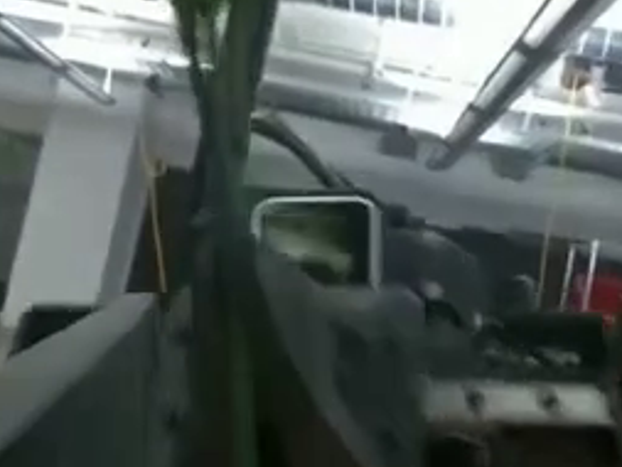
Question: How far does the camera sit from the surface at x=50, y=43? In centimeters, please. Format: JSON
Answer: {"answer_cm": 510.7}

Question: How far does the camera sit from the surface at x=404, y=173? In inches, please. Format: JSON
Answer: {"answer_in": 201.8}

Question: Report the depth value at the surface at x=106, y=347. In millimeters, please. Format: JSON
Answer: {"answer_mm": 86}

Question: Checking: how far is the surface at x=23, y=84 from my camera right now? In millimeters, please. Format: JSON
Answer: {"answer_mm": 5303}

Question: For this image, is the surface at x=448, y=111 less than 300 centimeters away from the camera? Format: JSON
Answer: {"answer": false}

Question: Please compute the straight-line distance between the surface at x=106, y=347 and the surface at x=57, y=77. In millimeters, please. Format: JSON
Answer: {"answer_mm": 5642}

